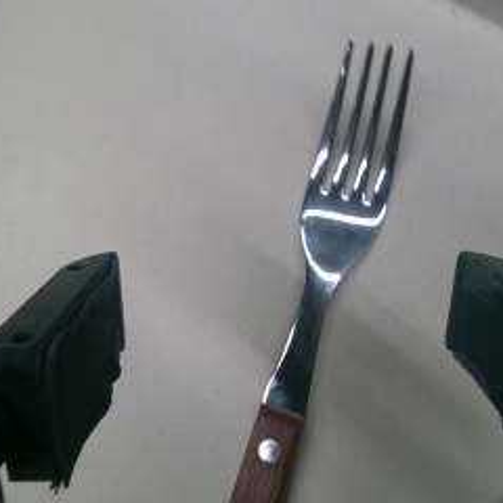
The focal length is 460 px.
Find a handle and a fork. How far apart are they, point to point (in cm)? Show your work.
Handle: pixel (269, 460), depth ≈ 13.6 cm
Fork: pixel (344, 210), depth ≈ 14.4 cm
Gap across the image ≈ 7.9 cm
Depth gap = 14.4 − 13.6 = 0.8 cm
Straight-line distance = √(gap across the image² + depth gap²) = √(7.9² + 0.8²) = 7.9 cm
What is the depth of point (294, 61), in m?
0.156
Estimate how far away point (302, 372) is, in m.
0.139
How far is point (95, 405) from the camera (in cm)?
8.0
